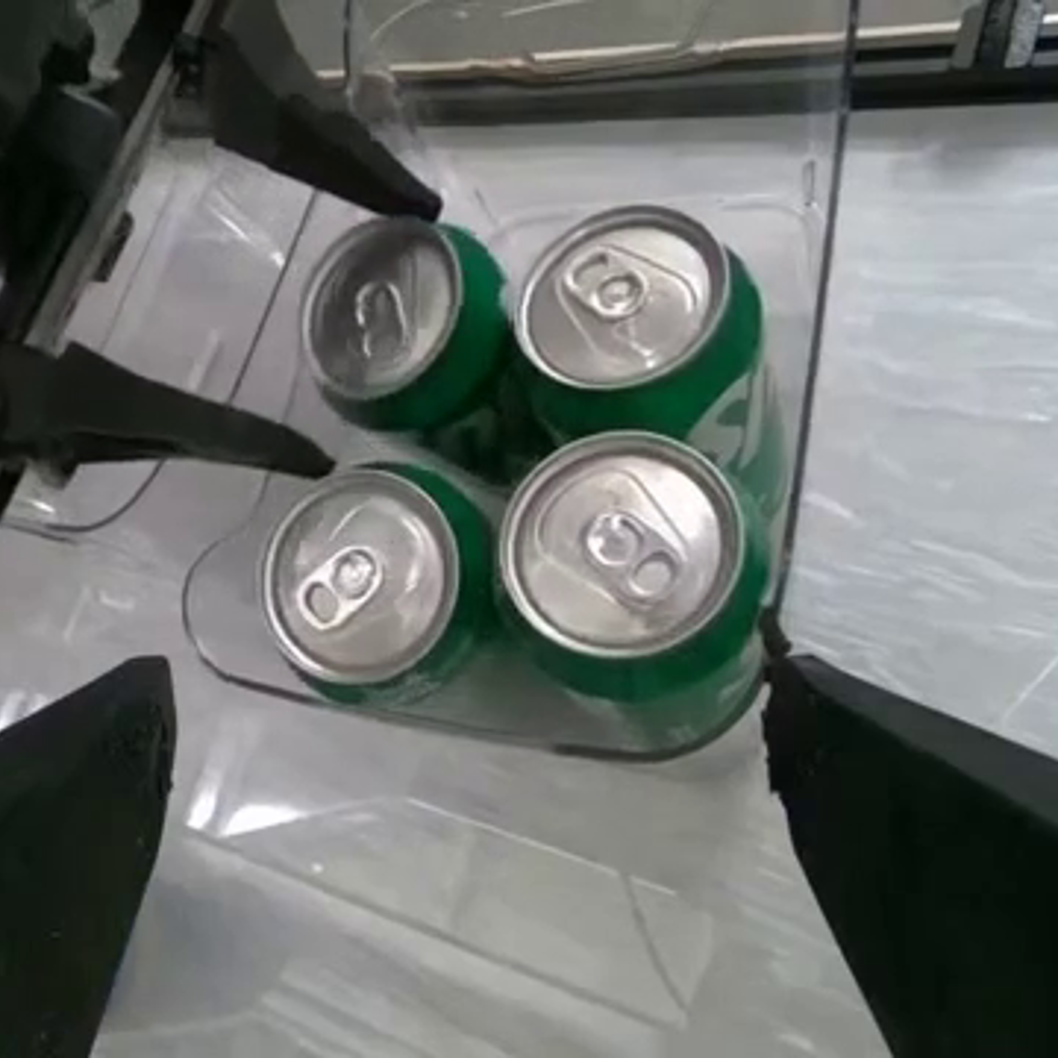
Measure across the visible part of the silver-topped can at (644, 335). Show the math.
Actual size ≈ 6.9 cm
Endpoints: (525, 289), (771, 385)
Size in the image = √((771 − 525)² + (385 − 289)²) = 264 px
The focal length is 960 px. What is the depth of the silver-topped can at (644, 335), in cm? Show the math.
Depth = focal length × actual size / size in the image = 960 × 6.9 / 264 = 25.1 cm
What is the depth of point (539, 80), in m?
0.438
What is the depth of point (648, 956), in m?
0.304
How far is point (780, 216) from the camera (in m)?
0.376
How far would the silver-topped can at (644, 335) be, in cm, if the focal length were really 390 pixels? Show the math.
Depth = focal length × actual size / size in the image = 390 × 6.9 / 264 = 10.2 cm
